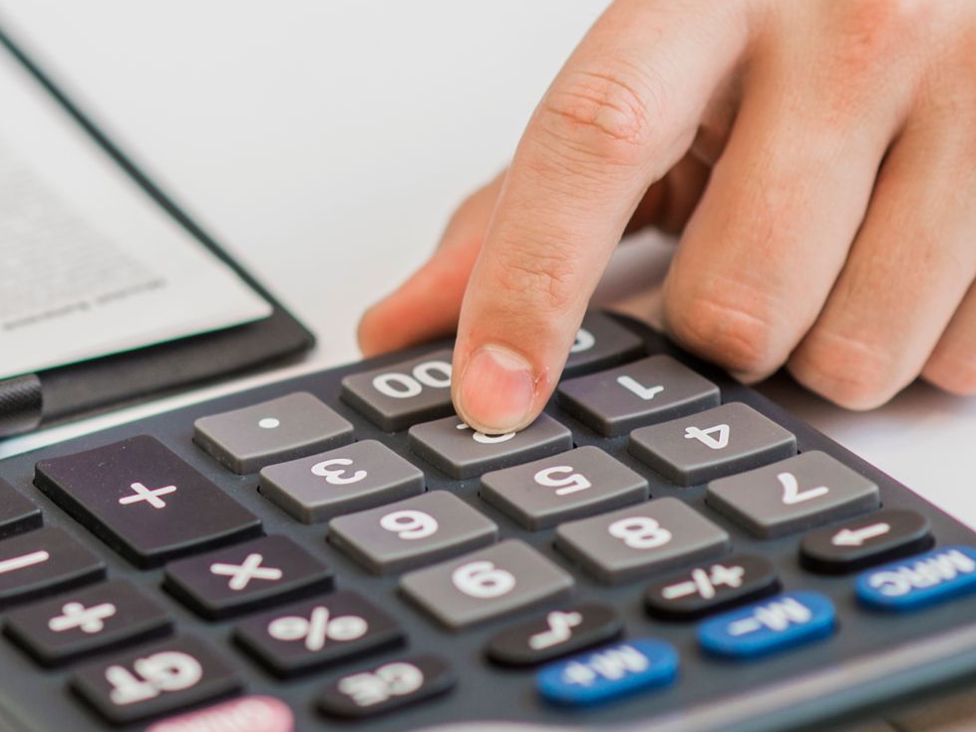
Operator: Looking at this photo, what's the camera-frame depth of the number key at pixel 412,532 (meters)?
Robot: Maybe 0.366 m.
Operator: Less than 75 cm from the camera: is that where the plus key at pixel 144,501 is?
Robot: yes
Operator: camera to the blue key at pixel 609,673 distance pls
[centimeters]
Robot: Close to 33.6 cm.
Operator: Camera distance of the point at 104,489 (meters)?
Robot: I'd estimate 0.378 m.
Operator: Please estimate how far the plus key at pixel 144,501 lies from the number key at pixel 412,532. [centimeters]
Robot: Just about 3.6 cm.
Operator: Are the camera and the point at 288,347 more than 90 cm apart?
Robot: no
